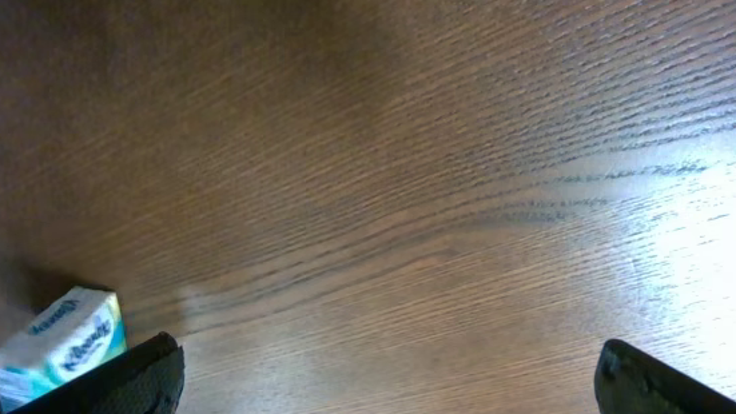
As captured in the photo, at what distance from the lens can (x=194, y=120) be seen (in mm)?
177

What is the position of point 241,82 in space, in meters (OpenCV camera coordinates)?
(-0.048, -0.047, 0.166)

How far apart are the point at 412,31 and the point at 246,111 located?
71 millimetres

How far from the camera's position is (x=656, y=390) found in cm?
7.2

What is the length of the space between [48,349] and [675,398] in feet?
0.743

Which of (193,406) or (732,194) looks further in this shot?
(193,406)

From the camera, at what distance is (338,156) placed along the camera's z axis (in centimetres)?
17.3

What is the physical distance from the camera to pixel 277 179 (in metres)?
0.182

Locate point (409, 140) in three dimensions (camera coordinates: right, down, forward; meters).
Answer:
(0.016, -0.025, 0.165)

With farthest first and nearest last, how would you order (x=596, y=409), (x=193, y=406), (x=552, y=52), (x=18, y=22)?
(x=193, y=406), (x=596, y=409), (x=18, y=22), (x=552, y=52)

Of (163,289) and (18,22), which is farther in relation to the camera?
(163,289)

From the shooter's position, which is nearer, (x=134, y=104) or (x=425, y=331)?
(x=134, y=104)

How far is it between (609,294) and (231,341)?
18.4cm

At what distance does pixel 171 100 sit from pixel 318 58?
64mm

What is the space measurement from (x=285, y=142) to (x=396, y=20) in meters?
0.063

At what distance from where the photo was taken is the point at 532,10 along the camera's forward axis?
0.138m

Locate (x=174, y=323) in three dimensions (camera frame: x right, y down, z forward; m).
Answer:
(-0.101, 0.061, 0.232)

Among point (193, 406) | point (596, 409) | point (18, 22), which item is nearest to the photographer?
point (18, 22)

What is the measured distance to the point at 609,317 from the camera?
0.184 meters

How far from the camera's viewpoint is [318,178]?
17.9 cm

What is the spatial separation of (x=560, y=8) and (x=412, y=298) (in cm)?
13.0

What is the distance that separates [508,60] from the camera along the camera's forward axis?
0.479 feet

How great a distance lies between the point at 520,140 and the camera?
0.157 metres
